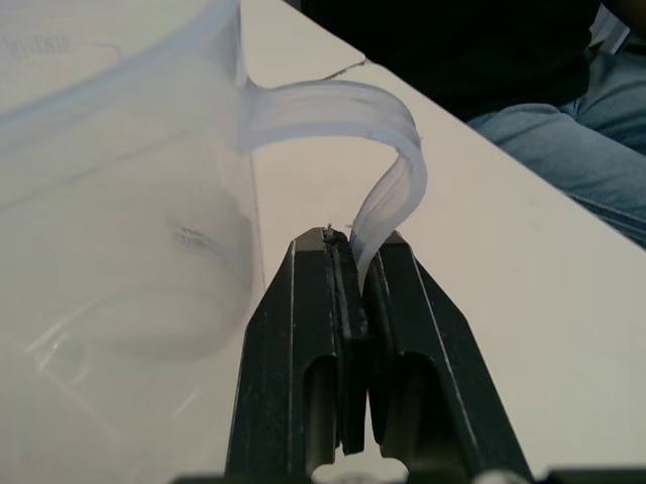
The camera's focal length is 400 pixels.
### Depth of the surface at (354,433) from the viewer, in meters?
0.061 m

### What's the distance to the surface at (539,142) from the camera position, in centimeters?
55.8 cm

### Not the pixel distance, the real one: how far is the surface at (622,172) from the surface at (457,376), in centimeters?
62.6 cm

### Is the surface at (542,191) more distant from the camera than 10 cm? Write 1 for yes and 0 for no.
1

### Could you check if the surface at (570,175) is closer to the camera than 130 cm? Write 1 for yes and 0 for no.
1

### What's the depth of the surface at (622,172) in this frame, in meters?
0.533 m

